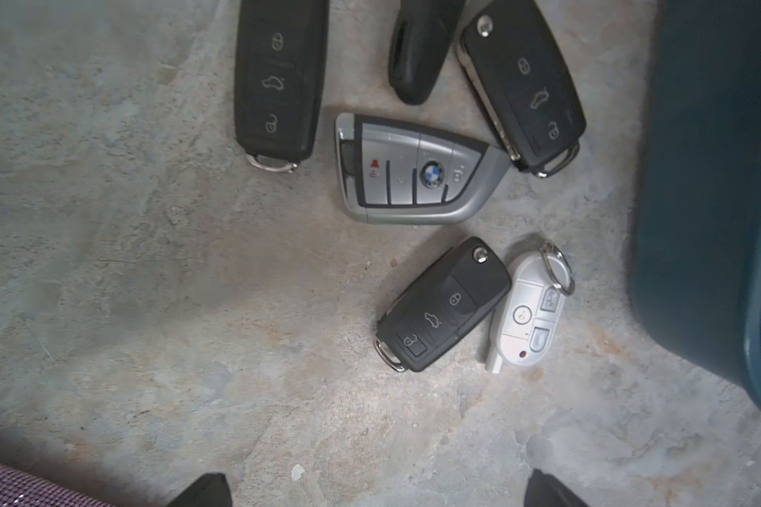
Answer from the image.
Q1. Will moving the gripper forward by 6 inches overshoot the car key near [460, 288] at the fingertips?
A1. Yes

Q2. Measured from the gripper's fingertips, which is closer: the black key near [511, 58] or the white fob near [528, 313]?
A2. white fob

Q3. Imagine sliding the car key near [460, 288] to where the silver key fob near [417, 175] is: how far left/right, up/down and forward/back does it go, by the camera's axes? Give it in inches.
A3. 0.8 left, 1.8 up and 0.3 back

